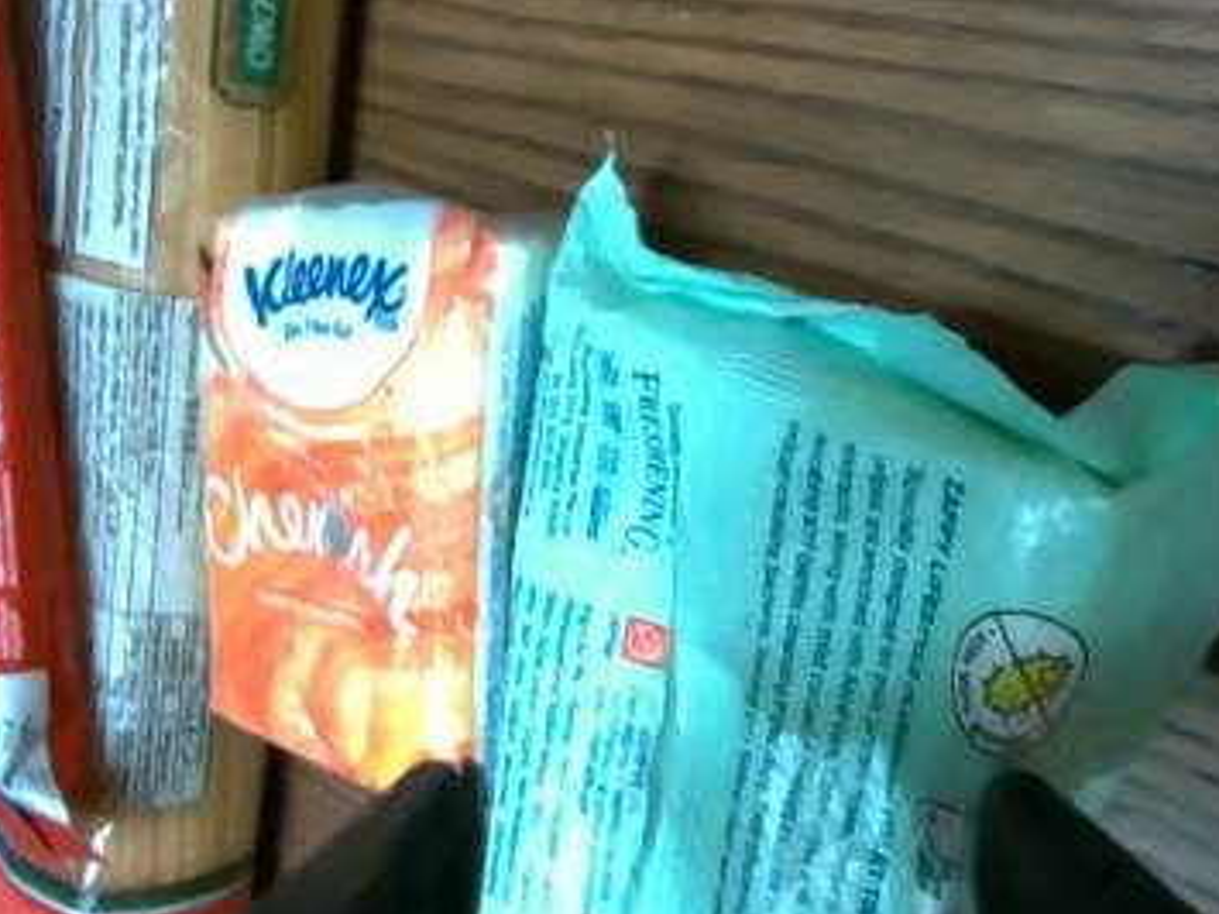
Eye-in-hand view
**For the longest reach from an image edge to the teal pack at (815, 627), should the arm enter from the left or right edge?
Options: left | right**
left

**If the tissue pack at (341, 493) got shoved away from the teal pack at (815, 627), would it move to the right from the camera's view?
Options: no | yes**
no

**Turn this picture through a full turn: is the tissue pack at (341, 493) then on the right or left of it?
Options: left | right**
left

